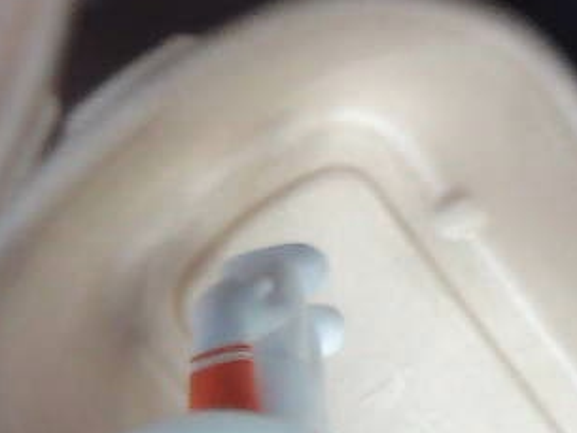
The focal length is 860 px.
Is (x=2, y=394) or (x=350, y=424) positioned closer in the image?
(x=2, y=394)

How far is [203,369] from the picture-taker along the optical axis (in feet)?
0.370

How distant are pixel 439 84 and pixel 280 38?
0.034 m

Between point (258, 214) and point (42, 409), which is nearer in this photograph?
point (42, 409)

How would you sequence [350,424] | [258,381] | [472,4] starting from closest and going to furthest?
[258,381]
[472,4]
[350,424]

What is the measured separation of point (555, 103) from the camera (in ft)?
0.456

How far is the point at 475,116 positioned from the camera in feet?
0.516

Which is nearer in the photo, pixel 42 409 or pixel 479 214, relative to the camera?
pixel 42 409

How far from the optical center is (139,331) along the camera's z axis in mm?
173

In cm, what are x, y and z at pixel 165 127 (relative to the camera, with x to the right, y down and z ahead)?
(-1.9, -1.4, 13.7)

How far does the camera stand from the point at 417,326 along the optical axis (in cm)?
18.7

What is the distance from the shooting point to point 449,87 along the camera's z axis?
0.152 m

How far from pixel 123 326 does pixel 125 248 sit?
0.052 feet

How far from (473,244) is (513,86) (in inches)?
2.00

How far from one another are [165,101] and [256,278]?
0.099 ft

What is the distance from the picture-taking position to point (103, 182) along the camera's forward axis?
0.454 feet

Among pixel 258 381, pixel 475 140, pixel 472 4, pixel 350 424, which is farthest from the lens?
pixel 350 424

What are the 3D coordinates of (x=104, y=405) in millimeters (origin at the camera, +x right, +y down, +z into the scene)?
(-34, 35, 161)

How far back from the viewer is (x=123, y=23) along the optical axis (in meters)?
0.175

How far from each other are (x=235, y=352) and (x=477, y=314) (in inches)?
3.43

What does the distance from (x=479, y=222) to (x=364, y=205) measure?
0.99 inches

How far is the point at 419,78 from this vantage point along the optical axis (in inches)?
5.98

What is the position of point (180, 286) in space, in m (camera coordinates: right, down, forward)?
(-0.022, 0.014, 0.178)
